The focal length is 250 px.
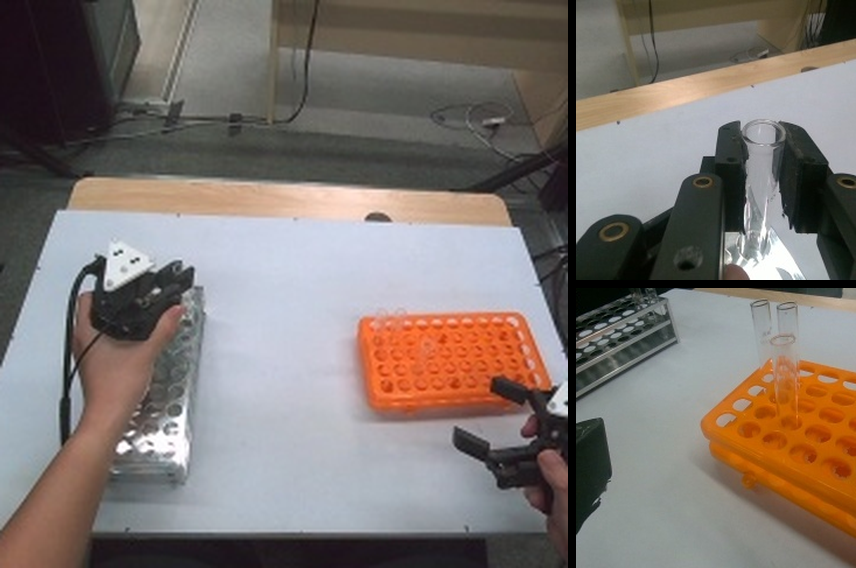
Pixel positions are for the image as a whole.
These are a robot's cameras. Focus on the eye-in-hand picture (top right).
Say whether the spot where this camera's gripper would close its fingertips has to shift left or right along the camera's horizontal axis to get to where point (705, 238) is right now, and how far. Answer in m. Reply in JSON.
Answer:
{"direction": "left", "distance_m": 0.020}

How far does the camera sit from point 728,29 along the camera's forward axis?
2269 mm

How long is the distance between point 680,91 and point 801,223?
14.11 inches

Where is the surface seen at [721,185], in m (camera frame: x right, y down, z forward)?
(0.002, 0.013, 0.071)

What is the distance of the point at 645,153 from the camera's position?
28.8 centimetres

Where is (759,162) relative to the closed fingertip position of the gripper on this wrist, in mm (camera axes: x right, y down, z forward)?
(-2, 2, -21)

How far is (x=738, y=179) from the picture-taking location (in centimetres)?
8.0

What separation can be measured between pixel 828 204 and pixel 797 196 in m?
0.012

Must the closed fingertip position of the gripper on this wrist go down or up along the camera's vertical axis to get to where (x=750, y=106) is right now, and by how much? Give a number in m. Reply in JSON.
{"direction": "up", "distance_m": 0.053}

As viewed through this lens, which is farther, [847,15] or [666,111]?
[847,15]

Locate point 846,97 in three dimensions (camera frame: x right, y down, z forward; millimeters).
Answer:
(198, -65, 371)

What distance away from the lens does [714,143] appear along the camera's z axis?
29.8 centimetres

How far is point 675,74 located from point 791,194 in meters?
1.702

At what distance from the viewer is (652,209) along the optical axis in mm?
236

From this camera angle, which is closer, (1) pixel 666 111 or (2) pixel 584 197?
(2) pixel 584 197

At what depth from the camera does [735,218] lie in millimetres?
84

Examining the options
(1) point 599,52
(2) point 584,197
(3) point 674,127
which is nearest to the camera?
(2) point 584,197

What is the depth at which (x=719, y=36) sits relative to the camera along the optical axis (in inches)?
84.78

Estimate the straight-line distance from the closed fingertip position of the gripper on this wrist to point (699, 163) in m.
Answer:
0.169

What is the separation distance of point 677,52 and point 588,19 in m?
1.302

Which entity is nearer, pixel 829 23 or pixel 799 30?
pixel 829 23

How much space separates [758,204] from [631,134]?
24.6 cm

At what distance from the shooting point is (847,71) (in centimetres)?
42.7

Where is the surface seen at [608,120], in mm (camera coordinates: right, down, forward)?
(-148, -27, 359)

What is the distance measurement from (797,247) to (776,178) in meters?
0.145

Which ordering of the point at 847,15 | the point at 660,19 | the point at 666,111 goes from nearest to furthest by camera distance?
the point at 666,111 < the point at 847,15 < the point at 660,19

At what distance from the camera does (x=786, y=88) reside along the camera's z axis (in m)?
0.387
